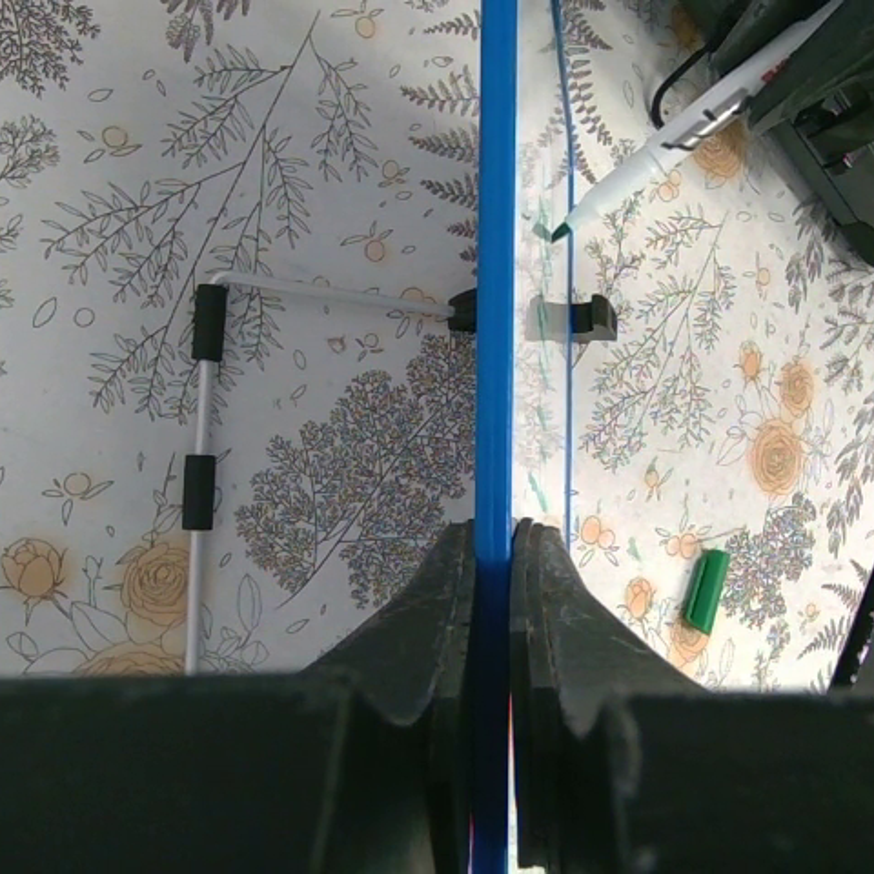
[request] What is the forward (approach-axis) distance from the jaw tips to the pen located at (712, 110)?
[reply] approximately 117 mm
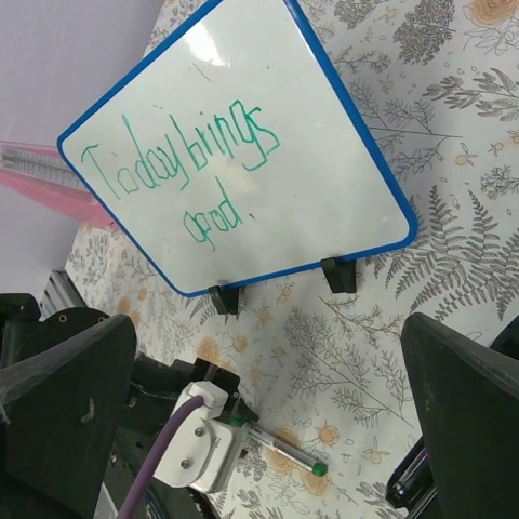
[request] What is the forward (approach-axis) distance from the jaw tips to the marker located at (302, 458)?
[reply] approximately 49 mm
